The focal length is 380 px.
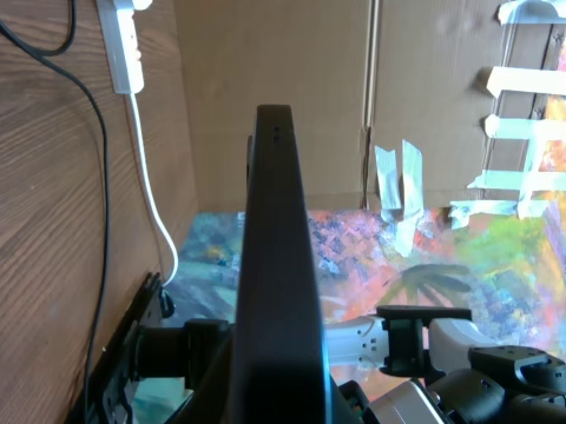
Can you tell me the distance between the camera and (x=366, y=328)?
1.693 ft

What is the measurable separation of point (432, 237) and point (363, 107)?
1.396 feet

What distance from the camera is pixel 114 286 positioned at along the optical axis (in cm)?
49.4

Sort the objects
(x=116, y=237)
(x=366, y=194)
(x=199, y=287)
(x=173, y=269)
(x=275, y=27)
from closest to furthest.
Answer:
1. (x=116, y=237)
2. (x=173, y=269)
3. (x=275, y=27)
4. (x=366, y=194)
5. (x=199, y=287)

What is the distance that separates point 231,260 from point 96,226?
26.11 inches

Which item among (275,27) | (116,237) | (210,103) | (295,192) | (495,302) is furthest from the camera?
(495,302)

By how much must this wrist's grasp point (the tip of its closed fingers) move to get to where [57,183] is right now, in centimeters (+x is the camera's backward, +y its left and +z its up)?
(-27.7, 22.0, 6.3)

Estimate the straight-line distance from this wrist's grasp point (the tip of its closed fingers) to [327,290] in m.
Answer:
1.086

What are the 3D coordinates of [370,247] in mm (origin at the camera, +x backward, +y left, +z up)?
(-1098, -250, -102)

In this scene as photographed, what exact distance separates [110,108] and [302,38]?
0.526 meters

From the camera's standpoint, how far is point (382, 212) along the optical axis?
1.051 meters

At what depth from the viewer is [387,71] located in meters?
0.900

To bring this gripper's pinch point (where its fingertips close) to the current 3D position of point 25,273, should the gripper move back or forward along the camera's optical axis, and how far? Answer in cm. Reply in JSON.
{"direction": "forward", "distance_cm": 22.8}

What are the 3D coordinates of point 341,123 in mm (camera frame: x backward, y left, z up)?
(-947, -143, 219)

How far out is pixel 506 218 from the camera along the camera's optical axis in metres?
1.071

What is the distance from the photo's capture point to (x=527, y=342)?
126.3 centimetres

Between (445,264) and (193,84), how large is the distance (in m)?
0.855

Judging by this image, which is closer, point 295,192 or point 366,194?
point 295,192

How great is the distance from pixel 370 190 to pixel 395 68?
0.304 m

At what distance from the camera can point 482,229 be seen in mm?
1083

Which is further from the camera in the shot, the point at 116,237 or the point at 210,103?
the point at 210,103

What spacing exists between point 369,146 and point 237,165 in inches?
13.32

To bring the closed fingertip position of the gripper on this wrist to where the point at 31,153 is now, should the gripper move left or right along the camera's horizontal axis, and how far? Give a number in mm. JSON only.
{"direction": "left", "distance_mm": 222}

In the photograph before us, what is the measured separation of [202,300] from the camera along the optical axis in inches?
44.55

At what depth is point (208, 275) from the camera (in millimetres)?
1103

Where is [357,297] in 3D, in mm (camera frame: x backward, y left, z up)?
(-1170, -227, -260)

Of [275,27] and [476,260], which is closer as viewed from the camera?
[275,27]
